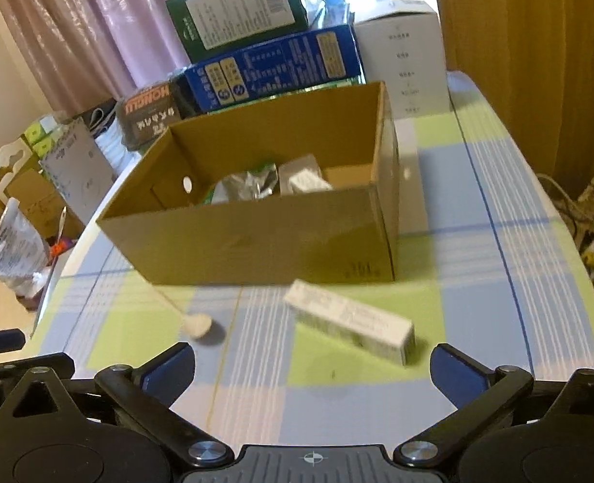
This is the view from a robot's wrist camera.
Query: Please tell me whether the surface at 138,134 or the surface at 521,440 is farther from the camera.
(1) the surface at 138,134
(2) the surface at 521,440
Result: 1
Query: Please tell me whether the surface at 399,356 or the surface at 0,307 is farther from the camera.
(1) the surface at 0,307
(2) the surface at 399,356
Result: 1
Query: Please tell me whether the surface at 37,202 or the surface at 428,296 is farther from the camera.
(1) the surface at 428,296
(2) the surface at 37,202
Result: 2
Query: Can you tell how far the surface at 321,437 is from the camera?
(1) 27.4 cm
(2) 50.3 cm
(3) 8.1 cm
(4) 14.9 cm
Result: 1
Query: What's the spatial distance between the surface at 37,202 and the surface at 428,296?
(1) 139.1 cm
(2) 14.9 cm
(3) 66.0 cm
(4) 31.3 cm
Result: 1
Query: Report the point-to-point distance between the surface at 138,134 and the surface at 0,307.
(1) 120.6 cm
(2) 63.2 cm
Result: 1
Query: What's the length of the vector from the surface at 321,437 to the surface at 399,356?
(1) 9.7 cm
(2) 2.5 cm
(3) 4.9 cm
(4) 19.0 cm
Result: 1
